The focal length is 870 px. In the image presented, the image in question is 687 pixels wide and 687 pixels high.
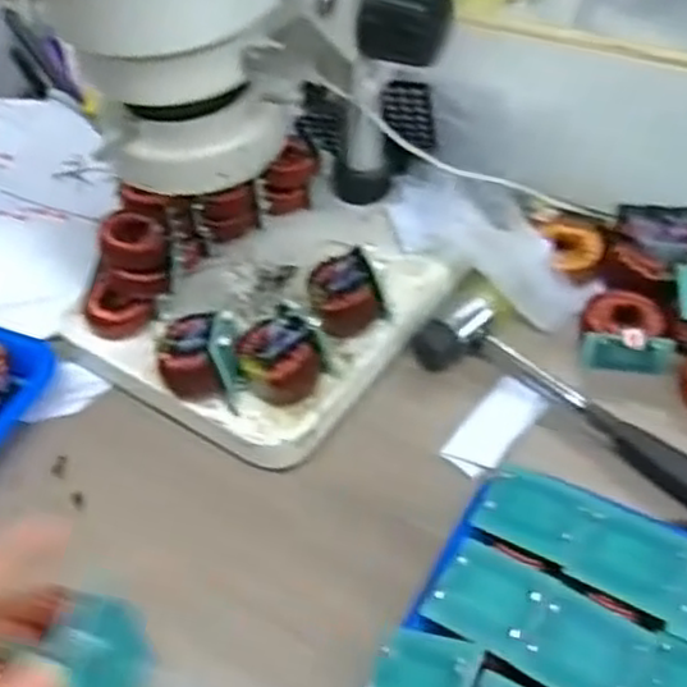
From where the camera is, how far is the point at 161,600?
448mm

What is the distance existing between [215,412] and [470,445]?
150 mm

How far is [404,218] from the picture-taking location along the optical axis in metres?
0.628

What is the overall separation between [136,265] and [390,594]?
24.8 cm

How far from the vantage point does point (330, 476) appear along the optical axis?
1.649 ft

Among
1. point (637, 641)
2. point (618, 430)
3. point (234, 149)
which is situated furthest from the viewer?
point (618, 430)

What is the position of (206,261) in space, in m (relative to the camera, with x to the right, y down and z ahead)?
(-0.096, -0.057, 0.605)

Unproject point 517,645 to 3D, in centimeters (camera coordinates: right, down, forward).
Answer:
(7.4, 12.9, 37.8)

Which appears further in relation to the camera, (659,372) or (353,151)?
(353,151)

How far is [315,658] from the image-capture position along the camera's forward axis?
42.6 centimetres

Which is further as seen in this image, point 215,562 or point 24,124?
point 24,124

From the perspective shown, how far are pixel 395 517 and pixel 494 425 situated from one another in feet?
0.296

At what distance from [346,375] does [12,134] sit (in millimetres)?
321

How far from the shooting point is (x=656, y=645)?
1.244ft

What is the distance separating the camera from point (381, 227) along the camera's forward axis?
0.627 meters

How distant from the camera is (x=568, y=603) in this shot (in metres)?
0.394

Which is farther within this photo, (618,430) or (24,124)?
(24,124)

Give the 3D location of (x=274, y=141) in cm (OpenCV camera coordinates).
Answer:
(-3.6, -10.3, 44.5)

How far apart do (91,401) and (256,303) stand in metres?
0.125

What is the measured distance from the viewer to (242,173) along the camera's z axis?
1.446ft

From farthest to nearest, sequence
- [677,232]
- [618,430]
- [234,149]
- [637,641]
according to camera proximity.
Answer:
[677,232] → [618,430] → [234,149] → [637,641]

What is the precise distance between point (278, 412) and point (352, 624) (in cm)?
13.1

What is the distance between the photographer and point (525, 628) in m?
0.383
